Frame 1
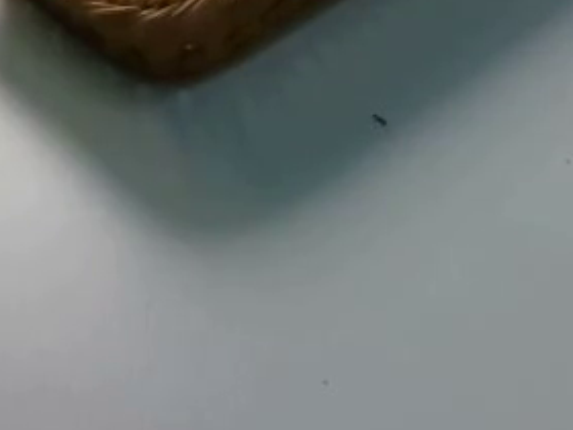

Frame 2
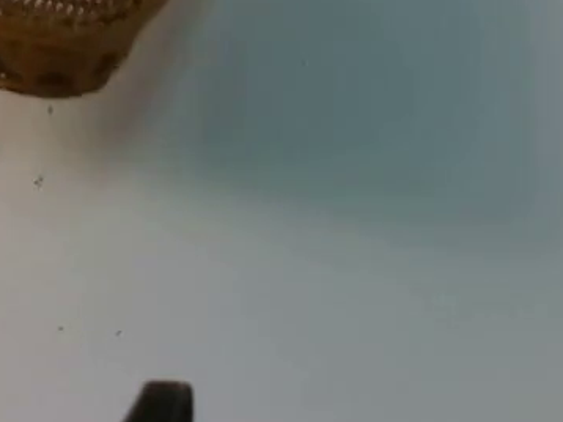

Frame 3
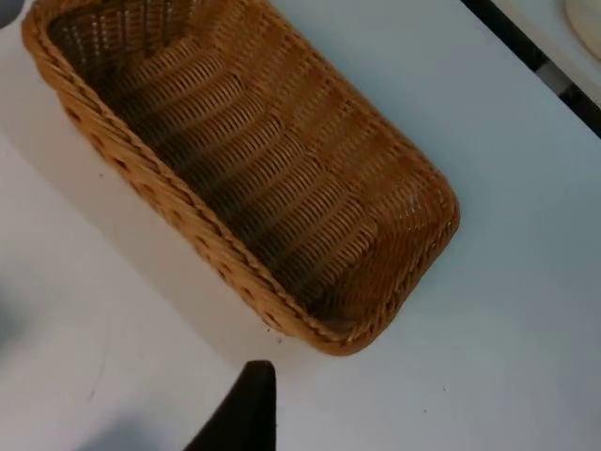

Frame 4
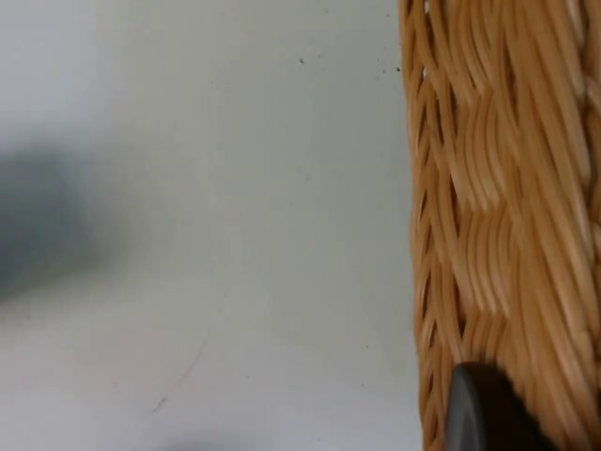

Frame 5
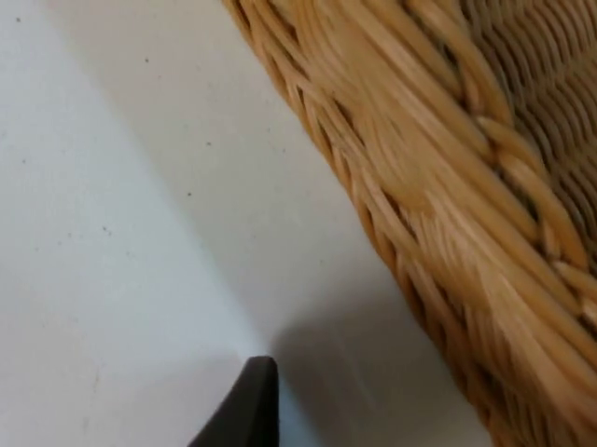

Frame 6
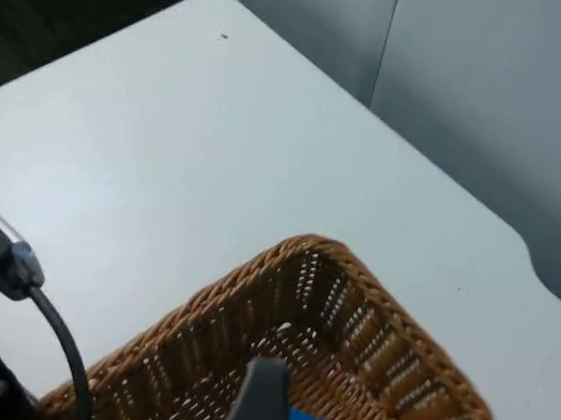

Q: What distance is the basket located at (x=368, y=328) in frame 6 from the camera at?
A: 50.0 centimeters from the camera.
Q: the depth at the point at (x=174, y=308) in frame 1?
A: I'd say 48.1 centimeters.
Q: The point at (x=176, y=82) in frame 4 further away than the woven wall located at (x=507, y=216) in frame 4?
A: Yes
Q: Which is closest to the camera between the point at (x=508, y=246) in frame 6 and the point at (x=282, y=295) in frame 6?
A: The closer one is the point at (x=282, y=295) in frame 6.
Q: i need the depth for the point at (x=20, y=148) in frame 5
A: About 12.3 centimeters from the camera.
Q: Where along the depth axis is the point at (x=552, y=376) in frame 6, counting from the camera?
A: The point at (x=552, y=376) in frame 6 sits about 58.0 centimeters away.
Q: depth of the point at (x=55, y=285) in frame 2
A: Roughly 46.2 centimeters from the viewpoint.
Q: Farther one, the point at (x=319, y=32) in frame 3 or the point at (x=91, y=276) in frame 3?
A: I think the point at (x=319, y=32) in frame 3.
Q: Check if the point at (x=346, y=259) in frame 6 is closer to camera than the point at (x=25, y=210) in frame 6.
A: Yes
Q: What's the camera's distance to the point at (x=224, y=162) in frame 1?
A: About 53.2 centimeters from the camera.
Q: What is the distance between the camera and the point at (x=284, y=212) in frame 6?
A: Roughly 65.6 centimeters from the viewpoint.
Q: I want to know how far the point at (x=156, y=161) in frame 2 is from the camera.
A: It's about 51.8 centimeters away.
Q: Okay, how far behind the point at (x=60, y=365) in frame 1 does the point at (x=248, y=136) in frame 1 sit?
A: Just about 7.9 centimeters.
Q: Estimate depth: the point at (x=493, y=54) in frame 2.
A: Maybe 58.9 centimeters.
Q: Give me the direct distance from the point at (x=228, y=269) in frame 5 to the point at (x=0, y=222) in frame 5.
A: It comes to 4.9 centimeters.
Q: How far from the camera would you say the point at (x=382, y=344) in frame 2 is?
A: Approximately 45.3 centimeters.
